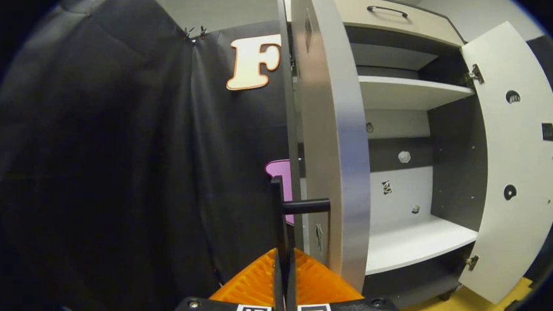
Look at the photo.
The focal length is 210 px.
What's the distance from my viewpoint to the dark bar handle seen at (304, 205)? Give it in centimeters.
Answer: 11 cm.
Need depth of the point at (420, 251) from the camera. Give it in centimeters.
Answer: 17 cm.
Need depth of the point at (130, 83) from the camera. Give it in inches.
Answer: 9 in.
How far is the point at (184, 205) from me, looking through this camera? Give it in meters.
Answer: 0.34 m.
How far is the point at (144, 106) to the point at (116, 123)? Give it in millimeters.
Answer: 65 mm.
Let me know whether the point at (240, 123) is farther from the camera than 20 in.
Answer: No.
